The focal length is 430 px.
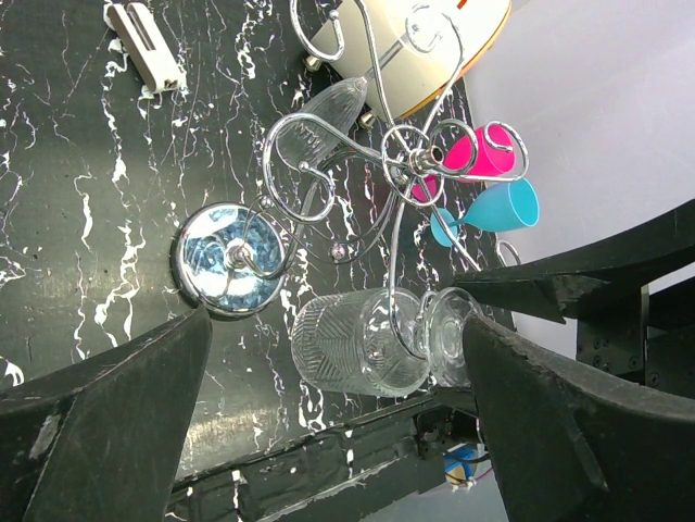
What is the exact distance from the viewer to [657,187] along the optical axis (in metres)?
0.70

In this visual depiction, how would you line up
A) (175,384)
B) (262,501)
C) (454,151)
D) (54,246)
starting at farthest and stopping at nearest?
(454,151) > (262,501) > (54,246) > (175,384)

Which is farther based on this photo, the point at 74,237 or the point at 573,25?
the point at 573,25

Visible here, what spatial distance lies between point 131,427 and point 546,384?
91 mm

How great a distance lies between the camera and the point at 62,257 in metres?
0.43

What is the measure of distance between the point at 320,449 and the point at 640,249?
477mm

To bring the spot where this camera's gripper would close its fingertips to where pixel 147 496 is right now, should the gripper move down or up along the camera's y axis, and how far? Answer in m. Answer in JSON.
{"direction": "down", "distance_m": 0.038}

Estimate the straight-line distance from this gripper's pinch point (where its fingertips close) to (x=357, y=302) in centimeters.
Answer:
10.9

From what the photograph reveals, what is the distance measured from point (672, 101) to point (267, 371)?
0.76 metres

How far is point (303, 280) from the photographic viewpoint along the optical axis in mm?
592

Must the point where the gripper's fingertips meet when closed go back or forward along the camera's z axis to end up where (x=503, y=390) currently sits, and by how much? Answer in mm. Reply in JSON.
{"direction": "back", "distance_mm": 38}

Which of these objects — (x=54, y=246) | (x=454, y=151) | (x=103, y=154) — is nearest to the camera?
(x=54, y=246)

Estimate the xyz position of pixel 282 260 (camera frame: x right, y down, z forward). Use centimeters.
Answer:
(-7.4, -0.5, 55.6)

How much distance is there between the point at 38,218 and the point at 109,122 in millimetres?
134

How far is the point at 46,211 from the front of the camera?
42.5cm

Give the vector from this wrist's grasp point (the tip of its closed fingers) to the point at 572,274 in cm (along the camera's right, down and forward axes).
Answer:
(11.4, -1.4, 5.3)

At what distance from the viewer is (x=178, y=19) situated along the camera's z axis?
55.6 centimetres

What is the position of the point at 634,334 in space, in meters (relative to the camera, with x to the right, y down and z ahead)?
(0.141, 0.034, 0.201)

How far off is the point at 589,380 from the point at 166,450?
10.5 centimetres

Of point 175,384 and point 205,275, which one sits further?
point 205,275

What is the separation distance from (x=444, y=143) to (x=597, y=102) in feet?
0.92

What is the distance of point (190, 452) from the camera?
1.515 feet

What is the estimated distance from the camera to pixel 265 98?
0.61 m

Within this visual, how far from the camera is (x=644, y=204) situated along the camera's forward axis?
717 millimetres

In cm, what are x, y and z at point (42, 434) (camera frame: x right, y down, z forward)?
(-4.7, 2.7, 6.6)

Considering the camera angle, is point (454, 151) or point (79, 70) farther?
point (454, 151)

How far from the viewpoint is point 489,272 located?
0.756 feet
